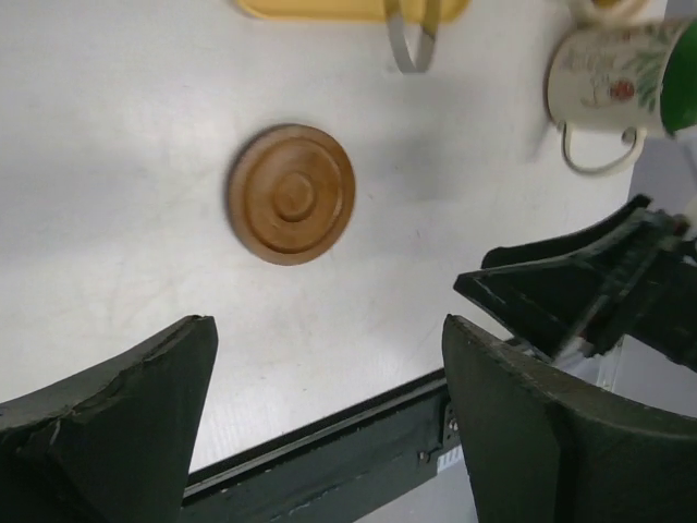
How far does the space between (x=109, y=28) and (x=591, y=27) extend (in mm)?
462

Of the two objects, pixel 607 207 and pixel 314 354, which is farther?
pixel 607 207

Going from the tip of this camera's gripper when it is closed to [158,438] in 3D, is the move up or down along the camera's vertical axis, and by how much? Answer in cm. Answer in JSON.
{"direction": "down", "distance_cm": 1.9}

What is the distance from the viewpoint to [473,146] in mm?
467

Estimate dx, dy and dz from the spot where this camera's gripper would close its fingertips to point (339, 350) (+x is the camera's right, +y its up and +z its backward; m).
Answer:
(-0.002, -0.065, -0.302)

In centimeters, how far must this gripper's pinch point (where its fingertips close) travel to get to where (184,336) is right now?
4.6

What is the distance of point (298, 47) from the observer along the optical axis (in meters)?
0.343

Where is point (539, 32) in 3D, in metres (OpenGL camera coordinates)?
(0.187, 0.225, -0.470)

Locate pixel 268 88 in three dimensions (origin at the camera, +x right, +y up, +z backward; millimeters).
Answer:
(-58, 124, -339)

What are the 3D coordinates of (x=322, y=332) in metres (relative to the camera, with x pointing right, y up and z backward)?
(-0.024, -0.066, -0.435)

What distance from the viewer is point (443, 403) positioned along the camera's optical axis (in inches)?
22.43

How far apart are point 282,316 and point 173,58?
0.214 metres

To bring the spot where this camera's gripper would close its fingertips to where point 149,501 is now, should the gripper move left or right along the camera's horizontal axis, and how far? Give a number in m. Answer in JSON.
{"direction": "left", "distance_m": 0.035}

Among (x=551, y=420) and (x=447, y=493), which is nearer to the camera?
(x=551, y=420)

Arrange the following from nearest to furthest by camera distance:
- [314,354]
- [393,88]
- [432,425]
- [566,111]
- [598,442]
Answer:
[598,442], [393,88], [314,354], [566,111], [432,425]

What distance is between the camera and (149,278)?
0.333 meters

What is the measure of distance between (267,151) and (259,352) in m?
0.169

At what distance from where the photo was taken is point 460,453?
62.1 centimetres

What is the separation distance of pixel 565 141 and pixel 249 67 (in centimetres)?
36.9

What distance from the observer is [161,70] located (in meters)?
0.298

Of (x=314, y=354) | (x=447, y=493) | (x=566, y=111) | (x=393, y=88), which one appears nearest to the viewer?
(x=393, y=88)

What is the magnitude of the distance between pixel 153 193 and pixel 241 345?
5.70 inches

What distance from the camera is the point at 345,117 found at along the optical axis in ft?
1.250

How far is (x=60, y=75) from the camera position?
26.9 centimetres

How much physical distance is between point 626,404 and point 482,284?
0.779 feet

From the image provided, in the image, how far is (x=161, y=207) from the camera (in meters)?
0.323

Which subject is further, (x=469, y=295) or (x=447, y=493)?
(x=447, y=493)
